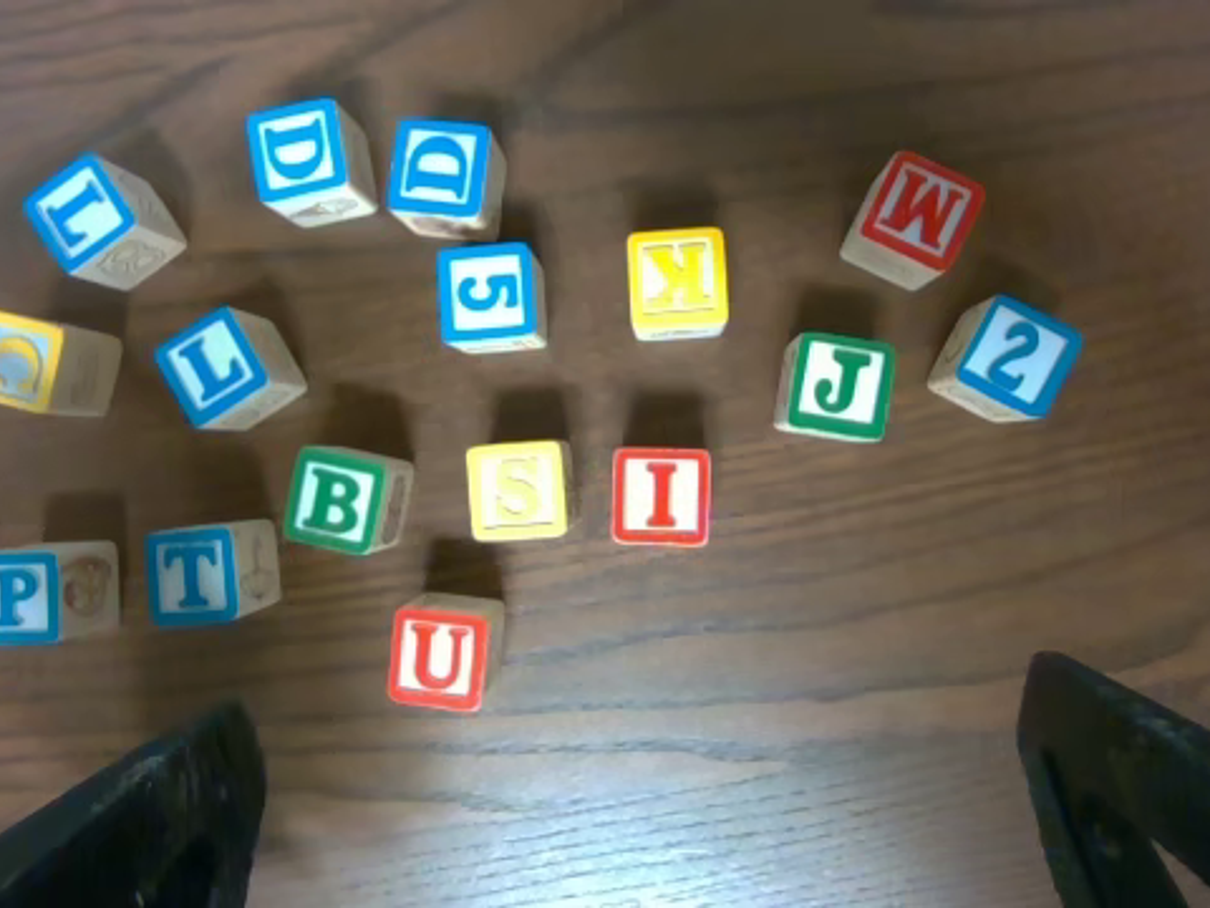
Can you tell whether the yellow block at column 512, row 470 is broader than 6.1 cm? Answer in JSON.
Answer: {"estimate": false}
Depth to the yellow block at column 512, row 470, please. Give it in cm. Answer in JSON.
Answer: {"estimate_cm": 25.8}
